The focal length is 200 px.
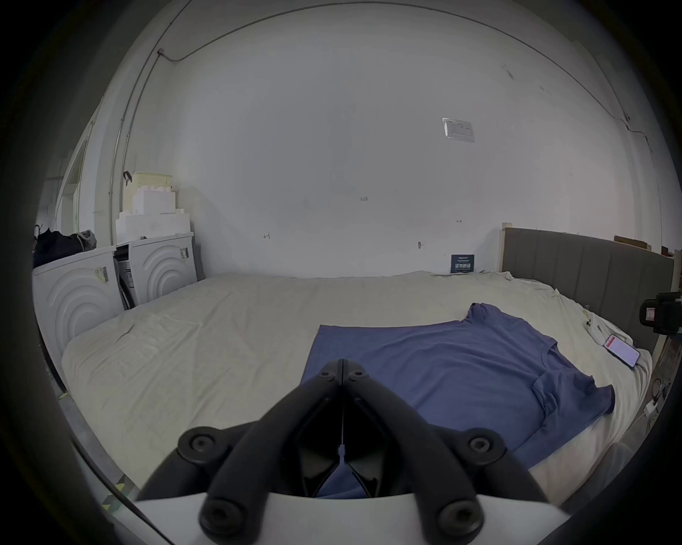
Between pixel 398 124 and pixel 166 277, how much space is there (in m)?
1.758

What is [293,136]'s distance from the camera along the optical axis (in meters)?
1.091

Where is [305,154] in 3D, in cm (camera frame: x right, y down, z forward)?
(-22.9, -75.1, 111.5)

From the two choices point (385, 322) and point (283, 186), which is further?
point (283, 186)

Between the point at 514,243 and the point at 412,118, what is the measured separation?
99.8cm

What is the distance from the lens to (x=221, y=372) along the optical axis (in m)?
0.361

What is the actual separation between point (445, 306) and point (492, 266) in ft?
2.771

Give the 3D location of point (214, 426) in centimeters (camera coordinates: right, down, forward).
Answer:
(-21.2, 25.5, 22.4)

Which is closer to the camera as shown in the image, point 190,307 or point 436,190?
point 190,307

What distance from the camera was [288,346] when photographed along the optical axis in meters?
0.477

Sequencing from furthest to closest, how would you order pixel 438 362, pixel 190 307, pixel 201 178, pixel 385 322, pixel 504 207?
pixel 201 178 → pixel 504 207 → pixel 190 307 → pixel 385 322 → pixel 438 362

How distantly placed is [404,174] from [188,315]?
1.320 metres

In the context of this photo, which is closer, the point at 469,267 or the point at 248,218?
the point at 469,267

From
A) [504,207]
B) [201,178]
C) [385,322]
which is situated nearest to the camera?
[385,322]

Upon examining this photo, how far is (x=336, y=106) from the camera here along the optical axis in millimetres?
1014

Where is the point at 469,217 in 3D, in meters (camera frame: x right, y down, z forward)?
(0.824, -0.360, 1.097)

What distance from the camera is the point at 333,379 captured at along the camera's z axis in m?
0.087

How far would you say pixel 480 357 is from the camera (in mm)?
362

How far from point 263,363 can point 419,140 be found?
1.376 metres

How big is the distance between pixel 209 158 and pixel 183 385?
61.97 inches

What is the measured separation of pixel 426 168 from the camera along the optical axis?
3.488ft

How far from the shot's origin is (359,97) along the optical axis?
98.1 centimetres

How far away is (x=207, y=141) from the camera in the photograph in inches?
44.52
